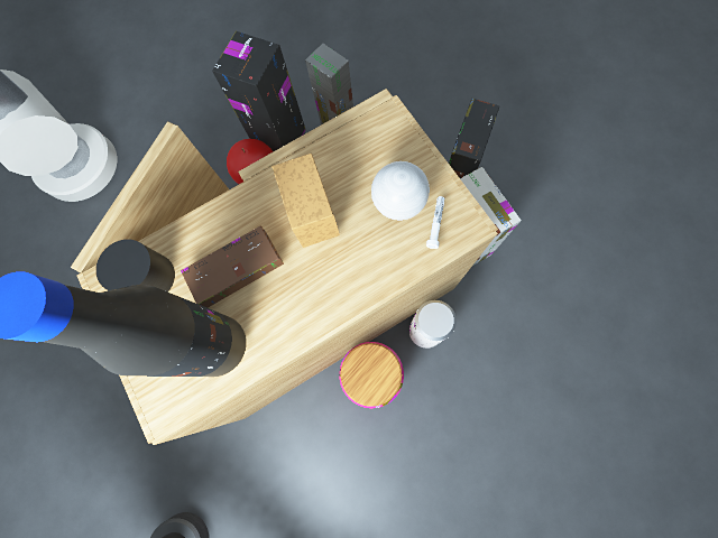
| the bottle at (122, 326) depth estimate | 23 cm |
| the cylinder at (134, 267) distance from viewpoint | 38 cm |
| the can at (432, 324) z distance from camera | 53 cm |
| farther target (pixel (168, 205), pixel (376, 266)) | pixel (168, 205) |
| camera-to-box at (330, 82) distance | 59 cm |
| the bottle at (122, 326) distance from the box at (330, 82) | 47 cm |
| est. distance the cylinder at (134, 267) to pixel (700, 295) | 79 cm |
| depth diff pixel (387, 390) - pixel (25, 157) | -12 cm |
